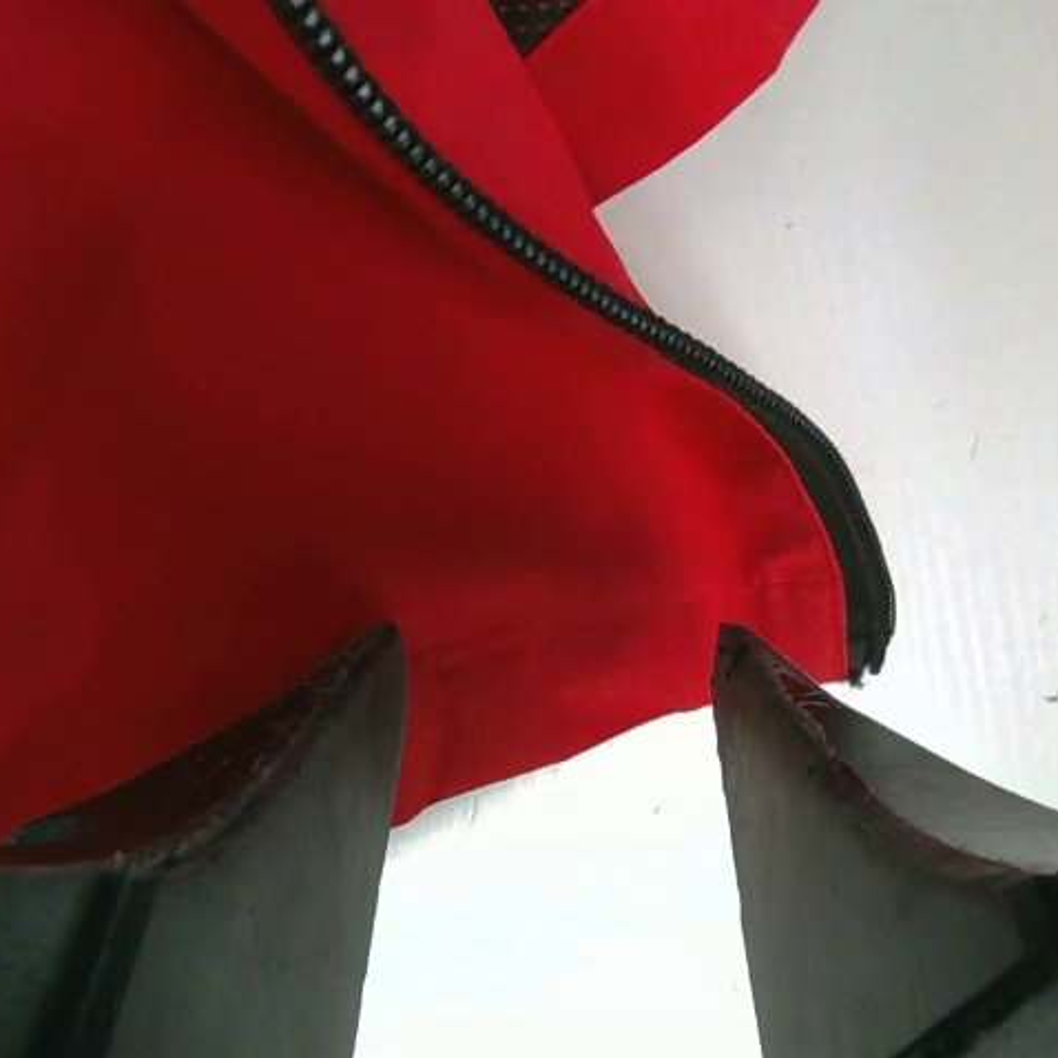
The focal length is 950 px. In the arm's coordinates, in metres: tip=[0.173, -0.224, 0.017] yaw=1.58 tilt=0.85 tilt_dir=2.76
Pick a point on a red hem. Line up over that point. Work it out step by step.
Red hem: pixel (556, 687)
Going straight down, the gripper lands at: (537, 637)
Offset right in the picture ≈ 0.004 m
Offset up in the picture ≈ -0.008 m
Picture right, in the arm's axes = (cos(yaw), sin(yaw)) = (cos(1.58), sin(1.58)) = (-0.009, 1.000)
Picture up, in the arm's axes = (-sin(yaw), cos(yaw)) = (-1.000, -0.009)
Move = offset right * picture right + offset up * picture up = 0.004 * (-0.009, 1.000) + (-0.008) * (-1.000, -0.009) = (0.008, 0.004) m
New position = tip + move = (0.173, -0.224) + (0.008, 0.004) = (0.181, -0.220) m
Distance to move = sqrt(0.008^2 + 0.004^2) = 0.009 m
Lined up before the move (within 0.02 m)? 0.009 < 0.02, so yes
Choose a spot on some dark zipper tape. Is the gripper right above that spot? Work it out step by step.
Dark zipper tape: pixel (596, 302)
Going straight down, the gripper lands at: (537, 637)
Offset right in the picture ≈ 0.006 m
Offset up in the picture ≈ 0.054 m
Picture right, in the arm's axes = (cos(yaw), sin(yaw)) = (cos(1.58), sin(1.58)) = (-0.009, 1.000)
Picture up, in the arm's axes = (-sin(yaw), cos(yaw)) = (-1.000, -0.009)
Move = offset right * picture right + offset up * picture up = 0.006 * (-0.009, 1.000) + 0.054 * (-1.000, -0.009) = (-0.054, 0.006) m
New position = tip + move = (0.173, -0.224) + (-0.054, 0.006) = (0.119, -0.218) m
Distance to move = sqrt((-0.054)^2 + 0.006^2) = 0.054 m
Lined up (within 0.02 m)? 0.054 >= 0.02, so no
